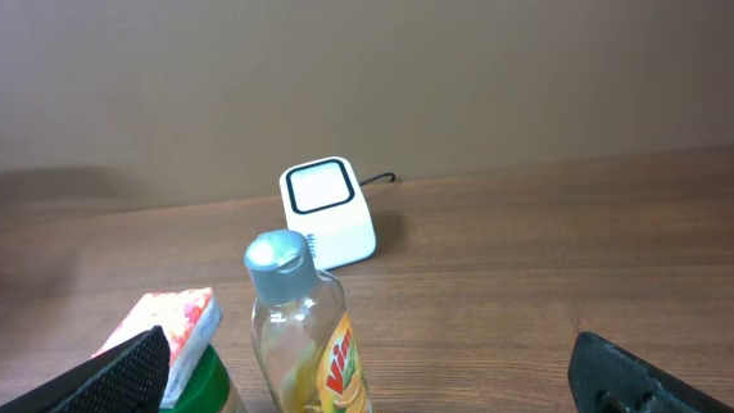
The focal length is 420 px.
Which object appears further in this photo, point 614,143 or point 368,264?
point 614,143

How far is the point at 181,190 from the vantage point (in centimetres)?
72.1

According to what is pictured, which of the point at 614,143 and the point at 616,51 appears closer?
the point at 616,51

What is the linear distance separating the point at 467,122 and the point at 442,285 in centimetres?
26.4

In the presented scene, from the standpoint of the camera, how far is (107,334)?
444mm

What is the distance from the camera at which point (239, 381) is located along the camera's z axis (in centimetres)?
34.7

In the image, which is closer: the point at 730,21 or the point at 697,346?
the point at 697,346

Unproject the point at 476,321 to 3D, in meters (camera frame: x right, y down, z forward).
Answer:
(0.093, 0.097, 0.354)

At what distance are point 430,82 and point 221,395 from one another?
44.7 centimetres

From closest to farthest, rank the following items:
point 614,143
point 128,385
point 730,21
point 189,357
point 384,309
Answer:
point 128,385 → point 189,357 → point 384,309 → point 730,21 → point 614,143

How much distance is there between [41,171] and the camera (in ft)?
2.472

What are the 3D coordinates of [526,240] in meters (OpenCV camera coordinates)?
(0.170, 0.036, 0.441)

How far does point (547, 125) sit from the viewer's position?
55.6 centimetres

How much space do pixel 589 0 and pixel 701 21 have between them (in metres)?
0.126

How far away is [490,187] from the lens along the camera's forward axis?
0.563 meters

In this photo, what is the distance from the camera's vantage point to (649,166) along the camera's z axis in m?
0.528

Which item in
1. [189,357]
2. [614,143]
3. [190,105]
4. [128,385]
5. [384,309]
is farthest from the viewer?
[190,105]

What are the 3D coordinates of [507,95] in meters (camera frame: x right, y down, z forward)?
(0.186, -0.147, 0.544)

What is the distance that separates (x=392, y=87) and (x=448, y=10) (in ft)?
0.392

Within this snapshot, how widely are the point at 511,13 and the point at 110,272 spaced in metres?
0.620

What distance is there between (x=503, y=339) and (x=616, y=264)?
0.460 feet

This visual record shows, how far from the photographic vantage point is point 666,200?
45.3cm

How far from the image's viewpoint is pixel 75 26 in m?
0.597
